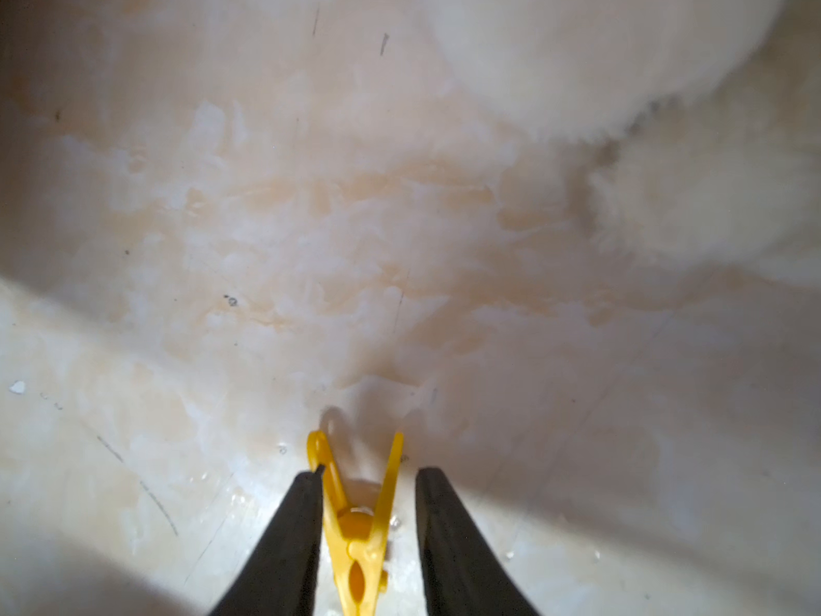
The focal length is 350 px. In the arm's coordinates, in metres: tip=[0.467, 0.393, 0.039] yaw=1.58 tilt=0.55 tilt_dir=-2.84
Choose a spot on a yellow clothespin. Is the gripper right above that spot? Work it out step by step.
Yellow clothespin: at (357, 537)
Where the gripper would land: (385, 490)
Offset right in the image ≈ -0.008 m
Offset up in the image ≈ -0.013 m
Image right, in the arm's axes = (cos(yaw), sin(yaw)) = (cos(1.58), sin(1.58)) = (-0.009, 1.000)
Image up, in the arm's axes = (-sin(yaw), cos(yaw)) = (-1.000, -0.009)
Move = offset right × image right + offset up × image up = -0.008 × (-0.009, 1.000) + (-0.013) × (-1.000, -0.009) = (0.013, -0.008) m
Target = tip + move = (0.467, 0.393) + (0.013, -0.008) = (0.480, 0.385) m
Distance to move = √(0.013² + (-0.008)²) = 0.015 m
Lined up (within 0.02 m)? 0.015 < 0.02, so yes
